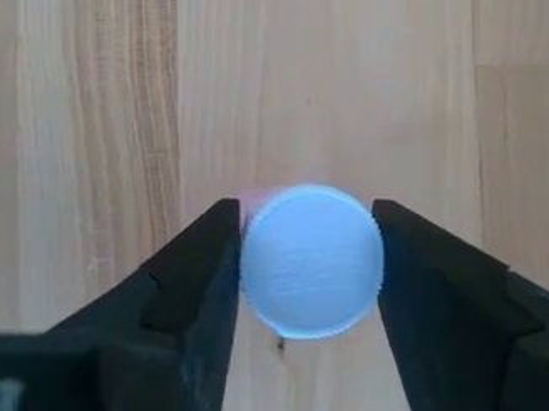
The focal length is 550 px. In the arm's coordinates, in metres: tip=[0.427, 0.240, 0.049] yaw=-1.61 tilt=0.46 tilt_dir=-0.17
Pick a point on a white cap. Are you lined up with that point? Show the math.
White cap: pixel (313, 239)
Going straight down, the gripper lands at: (305, 230)
Offset right in the picture ≈ 0.000 m
Offset up in the picture ≈ -0.001 m
Picture right, in the arm's axes = (cos(yaw), sin(yaw)) = (cos(-1.61), sin(-1.61)) = (-0.039, -0.999)
Picture up, in the arm's axes = (-sin(yaw), cos(yaw)) = (0.999, -0.039)
Move = offset right * picture right + offset up * picture up = 0.000 * (-0.039, -0.999) + (-0.001) * (0.999, -0.039) = (-0.001, 0.000) m
New position = tip + move = (0.427, 0.240) + (-0.001, 0.000) = (0.426, 0.240) m
Length of the move = sqrt((-0.001)^2 + 0.000^2) = 0.001 m
Lined up (within 0.02 m)? 0.001 < 0.02, so yes
